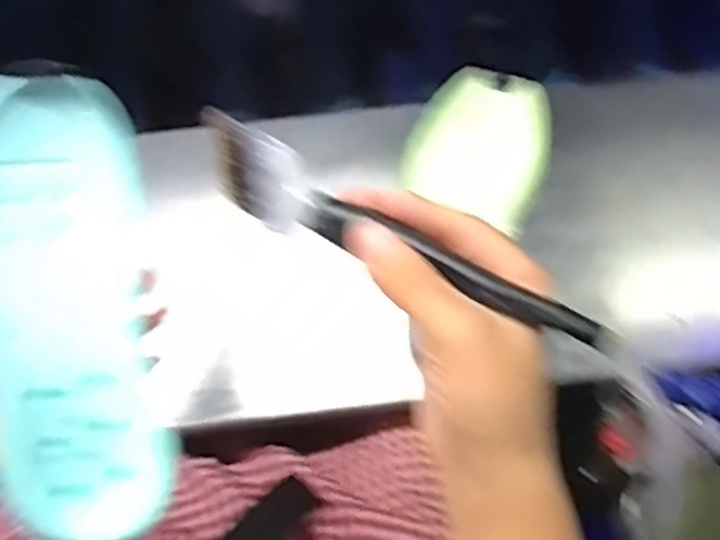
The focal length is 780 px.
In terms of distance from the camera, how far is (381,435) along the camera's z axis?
0.607m

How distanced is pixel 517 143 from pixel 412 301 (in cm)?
32.7

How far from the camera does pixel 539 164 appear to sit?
0.581m

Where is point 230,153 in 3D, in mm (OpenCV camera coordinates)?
(-51, -46, 310)

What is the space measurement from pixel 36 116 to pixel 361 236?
165mm

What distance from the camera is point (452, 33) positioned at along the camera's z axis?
2.652 feet

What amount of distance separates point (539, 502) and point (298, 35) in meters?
0.554

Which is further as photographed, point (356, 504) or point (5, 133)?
point (356, 504)

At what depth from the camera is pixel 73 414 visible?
0.359m

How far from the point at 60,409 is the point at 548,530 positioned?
8.55 inches

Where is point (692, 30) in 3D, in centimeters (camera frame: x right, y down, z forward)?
(31.7, -22.8, 73.5)

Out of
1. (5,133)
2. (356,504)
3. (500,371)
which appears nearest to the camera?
(500,371)

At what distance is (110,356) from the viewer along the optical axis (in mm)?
390

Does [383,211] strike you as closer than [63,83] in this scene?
Yes

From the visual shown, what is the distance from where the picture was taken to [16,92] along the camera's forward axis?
0.340 meters

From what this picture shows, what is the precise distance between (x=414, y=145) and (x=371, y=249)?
1.049 ft

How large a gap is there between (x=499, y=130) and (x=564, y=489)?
348 millimetres

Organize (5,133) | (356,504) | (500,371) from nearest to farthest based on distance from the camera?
(500,371)
(5,133)
(356,504)

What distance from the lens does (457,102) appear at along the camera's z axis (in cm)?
59.3

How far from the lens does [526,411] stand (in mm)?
284

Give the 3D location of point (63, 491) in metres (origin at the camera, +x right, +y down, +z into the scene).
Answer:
(-0.132, 0.099, 0.354)

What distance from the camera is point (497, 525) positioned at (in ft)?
0.966

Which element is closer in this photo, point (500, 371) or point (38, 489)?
point (500, 371)
